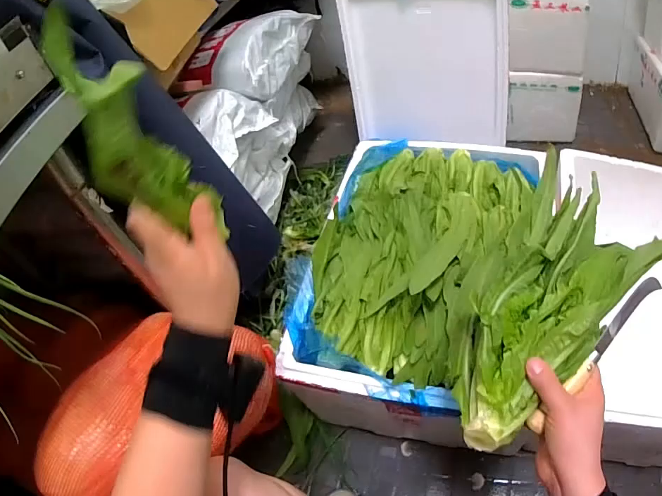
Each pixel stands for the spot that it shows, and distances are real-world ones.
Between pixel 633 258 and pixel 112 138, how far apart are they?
1.661 feet

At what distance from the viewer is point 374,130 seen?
4.266ft

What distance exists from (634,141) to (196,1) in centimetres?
145.6

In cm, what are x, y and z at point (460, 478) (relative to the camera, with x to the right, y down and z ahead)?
(26.8, 46.9, 77.2)

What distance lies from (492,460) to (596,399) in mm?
573

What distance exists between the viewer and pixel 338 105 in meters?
1.666

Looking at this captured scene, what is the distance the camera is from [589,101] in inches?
56.92

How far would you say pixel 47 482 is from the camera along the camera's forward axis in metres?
0.465

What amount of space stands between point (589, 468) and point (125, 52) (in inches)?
29.97

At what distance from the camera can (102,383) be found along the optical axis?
0.572 m

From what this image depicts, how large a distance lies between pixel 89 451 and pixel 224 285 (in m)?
0.391

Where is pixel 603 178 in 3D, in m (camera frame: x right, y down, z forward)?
(0.619, -0.173, 0.842)

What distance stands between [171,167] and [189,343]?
144 millimetres

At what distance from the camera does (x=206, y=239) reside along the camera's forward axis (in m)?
0.337

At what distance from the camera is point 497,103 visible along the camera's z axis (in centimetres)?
112.7

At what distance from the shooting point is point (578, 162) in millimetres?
815

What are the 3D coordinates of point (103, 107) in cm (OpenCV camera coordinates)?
(-14.3, -9.2, 23.9)

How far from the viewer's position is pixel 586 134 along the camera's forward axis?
1.321 meters
